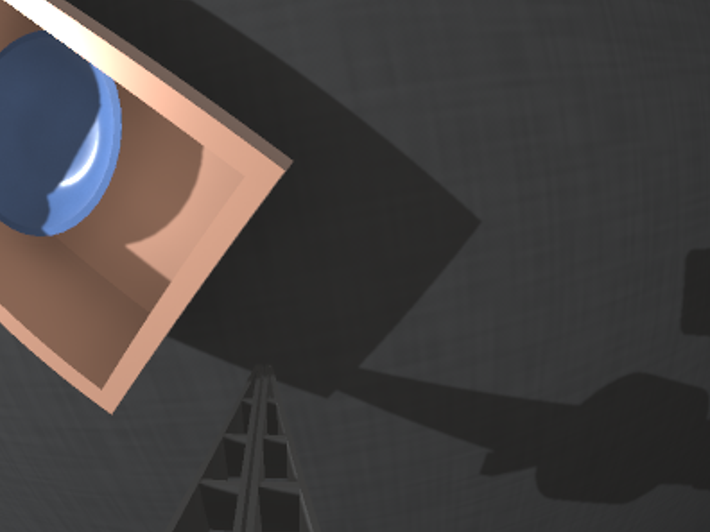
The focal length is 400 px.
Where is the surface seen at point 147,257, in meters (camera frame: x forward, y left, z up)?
(0.145, 0.081, 0.002)

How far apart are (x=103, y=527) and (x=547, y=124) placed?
346 mm

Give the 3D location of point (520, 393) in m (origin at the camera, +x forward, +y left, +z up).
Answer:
(0.189, -0.085, -0.065)

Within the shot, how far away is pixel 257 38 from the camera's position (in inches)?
5.08

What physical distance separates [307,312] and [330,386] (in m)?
0.037

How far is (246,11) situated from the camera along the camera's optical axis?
0.411ft

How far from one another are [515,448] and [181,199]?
211 millimetres

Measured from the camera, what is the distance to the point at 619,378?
0.198m

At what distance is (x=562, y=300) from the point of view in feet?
0.577

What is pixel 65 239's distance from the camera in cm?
13.9

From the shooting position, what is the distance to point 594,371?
0.193m

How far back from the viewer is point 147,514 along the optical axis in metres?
0.193

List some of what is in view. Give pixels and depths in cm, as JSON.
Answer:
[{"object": "bowl", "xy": [42, 135], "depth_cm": 12.1}, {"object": "bin", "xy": [137, 219], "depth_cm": 14.0}]

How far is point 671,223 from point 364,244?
6.74 inches

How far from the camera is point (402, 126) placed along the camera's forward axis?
145 millimetres
